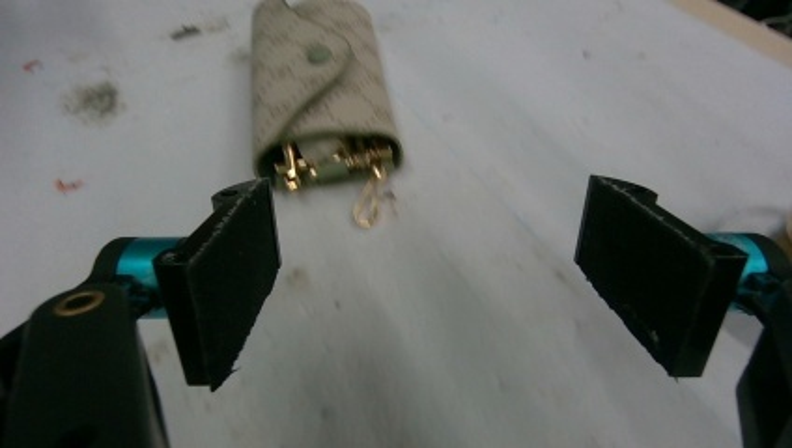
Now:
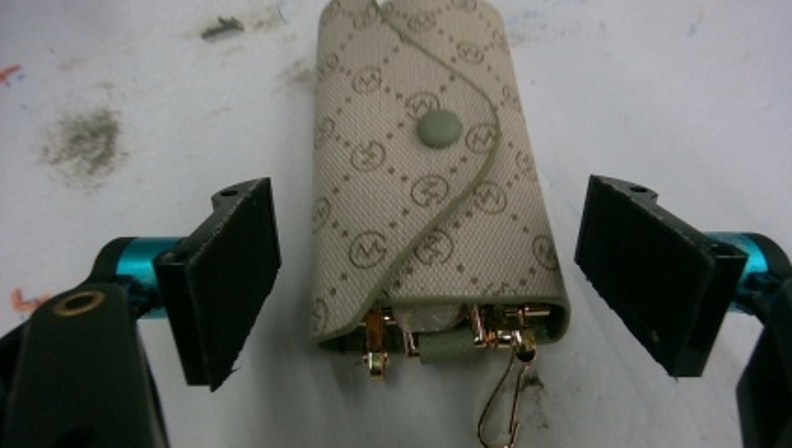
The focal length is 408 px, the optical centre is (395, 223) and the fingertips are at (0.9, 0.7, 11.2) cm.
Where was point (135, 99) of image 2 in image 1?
[128, 75]
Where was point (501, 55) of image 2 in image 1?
[363, 28]
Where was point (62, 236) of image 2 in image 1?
[85, 151]
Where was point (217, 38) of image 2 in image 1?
[182, 38]
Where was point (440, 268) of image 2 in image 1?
[320, 117]
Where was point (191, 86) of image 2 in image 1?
[167, 66]
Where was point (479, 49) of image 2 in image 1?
[347, 23]
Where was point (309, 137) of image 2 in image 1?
[249, 88]
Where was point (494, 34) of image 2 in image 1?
[359, 18]
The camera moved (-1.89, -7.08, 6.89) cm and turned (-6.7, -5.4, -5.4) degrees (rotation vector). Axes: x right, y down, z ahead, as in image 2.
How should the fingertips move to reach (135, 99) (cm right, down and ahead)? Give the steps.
In image 1: (128, 75)
Lens distortion: small
With the camera's turn undone = (128, 75) rotated by (6.7, 5.4, 5.4) degrees = (184, 5)
Disparity in y = 5 - 99 = -94 px
Pixels from centre = 5 - 223 = -218 px
Depth = (focal length * move down - pixels from centre * move ahead) / disparity = (408 * (-7.08) - (-218) * 6.89) / (-94) = (-2888.64 - (-1502.02)) / (-94) = -1386.62 / (-94) = 14.8 cm
Right of the camera = (x - centre x) * depth / focal length = (135 - 395) * 14.8 / 408 = -9.4 cm
Down from the camera = (y - centre y) * depth / focal length = (99 - 223) * 14.8 / 408 = -4.5 cm
Offset = (right, down, depth) - fingertips = (-9.4, -4.5, 14.8) - (0.9, 0.7, 11.2) = (-10.3, -5.2, 3.6) cm
Between the fingers? no
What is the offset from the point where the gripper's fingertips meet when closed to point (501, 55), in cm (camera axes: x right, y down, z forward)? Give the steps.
In image 1: (363, 28)
Lens distortion: small
With the camera's turn undone = (363, 28) rotated by (6.7, 5.4, 5.4) degrees = (423, -35)
Disparity in y = -35 - 55 = -90 px
Pixels from centre = -35 - 223 = -258 px
Depth = (focal length * move down - pixels from centre * move ahead) / disparity = (408 * (-7.08) - (-258) * 6.89) / (-90) = (-2888.64 - (-1777.62)) / (-90) = -1111.02 / (-90) = 12.3 cm
Right of the camera = (x - centre x) * depth / focal length = (501 - 395) * 12.3 / 408 = 3.2 cm
Down from the camera = (y - centre y) * depth / focal length = (55 - 223) * 12.3 / 408 = -5.1 cm
Offset = (right, down, depth) - fingertips = (3.2, -5.1, 12.3) - (0.9, 0.7, 11.2) = (2.3, -5.8, 1.1) cm
Between the fingers? no
